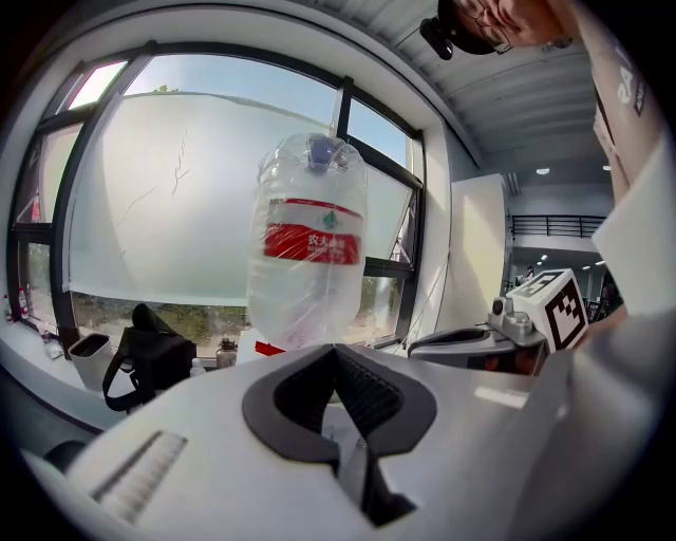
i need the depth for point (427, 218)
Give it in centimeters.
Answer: 133.2 cm
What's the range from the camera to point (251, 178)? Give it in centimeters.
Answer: 74.2 cm
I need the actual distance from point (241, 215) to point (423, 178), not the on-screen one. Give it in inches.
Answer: 62.9 in
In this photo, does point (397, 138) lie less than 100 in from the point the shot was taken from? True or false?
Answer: true
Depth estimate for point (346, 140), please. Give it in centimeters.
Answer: 88.9 cm
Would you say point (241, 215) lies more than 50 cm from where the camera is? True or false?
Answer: true
